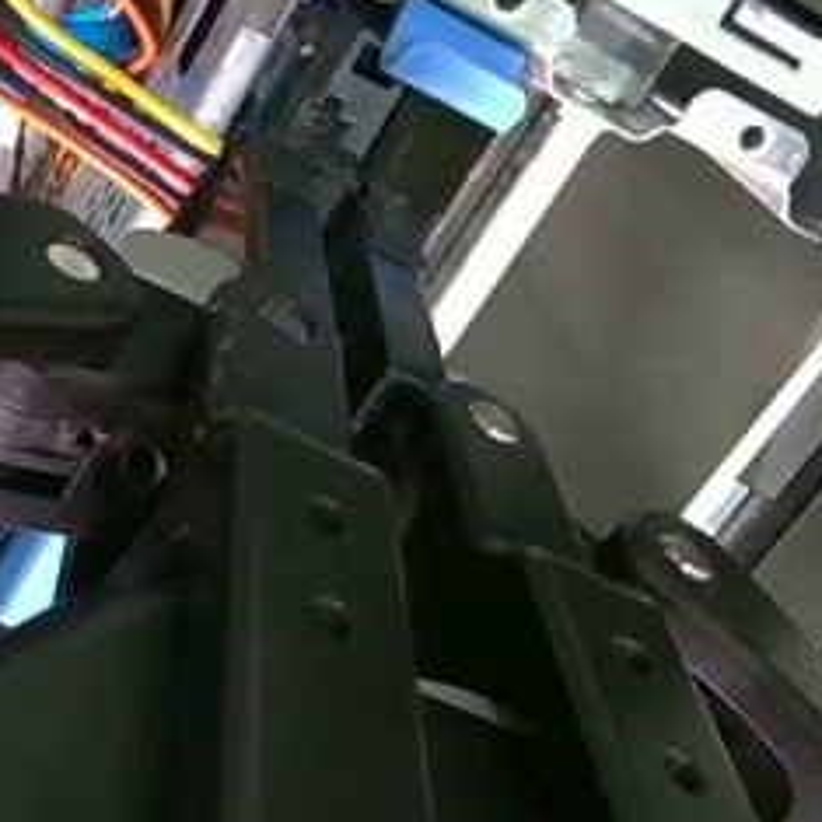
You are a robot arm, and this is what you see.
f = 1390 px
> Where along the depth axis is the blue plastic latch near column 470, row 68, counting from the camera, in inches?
6.1 inches.
